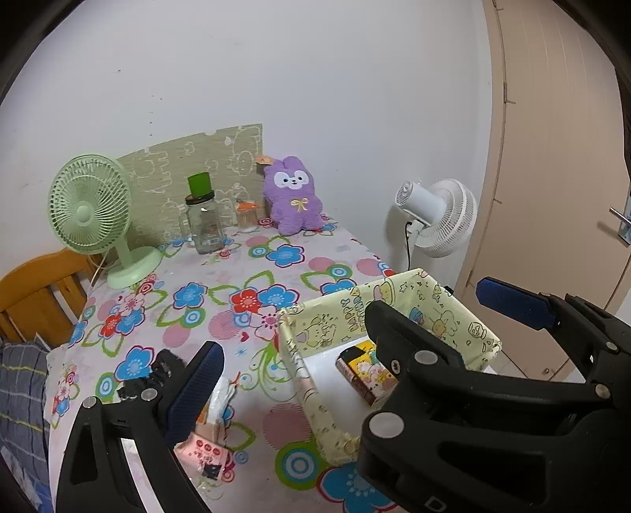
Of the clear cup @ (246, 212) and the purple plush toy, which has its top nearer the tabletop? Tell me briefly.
It's the clear cup.

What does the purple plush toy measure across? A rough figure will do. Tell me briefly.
roughly 0.12m

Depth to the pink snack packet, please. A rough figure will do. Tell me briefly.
0.18m or so.

